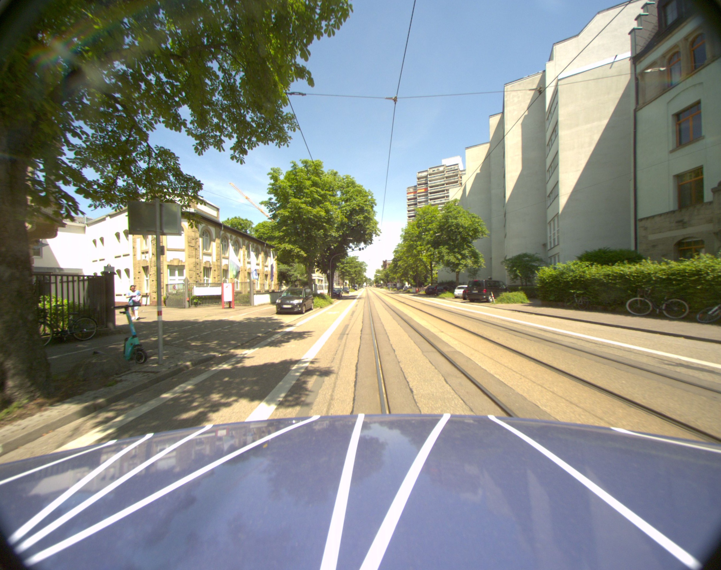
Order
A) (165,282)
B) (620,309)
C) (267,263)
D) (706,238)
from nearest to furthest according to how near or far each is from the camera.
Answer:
(620,309), (706,238), (165,282), (267,263)

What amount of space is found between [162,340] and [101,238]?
27730mm

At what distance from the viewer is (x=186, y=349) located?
7.29m

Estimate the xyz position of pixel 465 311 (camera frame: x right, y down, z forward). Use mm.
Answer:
(6183, 1389, 15067)

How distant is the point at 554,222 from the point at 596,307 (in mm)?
17314

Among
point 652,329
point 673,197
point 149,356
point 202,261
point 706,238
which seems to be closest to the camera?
point 149,356

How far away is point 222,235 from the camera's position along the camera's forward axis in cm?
2606

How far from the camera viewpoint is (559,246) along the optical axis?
75.8ft

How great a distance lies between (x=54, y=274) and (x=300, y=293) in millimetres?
29356

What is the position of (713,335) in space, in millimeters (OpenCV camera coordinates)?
(9752, 1324, 7023)

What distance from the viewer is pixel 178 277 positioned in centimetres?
2157

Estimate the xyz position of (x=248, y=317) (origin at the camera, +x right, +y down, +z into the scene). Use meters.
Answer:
(-6.50, 1.69, 14.52)

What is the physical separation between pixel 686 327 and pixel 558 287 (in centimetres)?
692

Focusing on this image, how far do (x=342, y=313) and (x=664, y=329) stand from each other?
1336 cm

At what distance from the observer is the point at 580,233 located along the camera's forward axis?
22044 mm

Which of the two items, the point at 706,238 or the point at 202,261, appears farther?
the point at 202,261

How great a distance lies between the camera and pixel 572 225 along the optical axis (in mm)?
22291

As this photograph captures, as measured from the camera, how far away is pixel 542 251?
29.3 meters

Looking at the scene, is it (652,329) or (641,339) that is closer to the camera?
(641,339)

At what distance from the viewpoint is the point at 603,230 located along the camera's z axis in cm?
2136

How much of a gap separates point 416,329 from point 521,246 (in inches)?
1090

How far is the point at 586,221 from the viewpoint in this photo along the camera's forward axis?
71.6ft

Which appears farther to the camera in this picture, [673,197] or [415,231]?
[415,231]
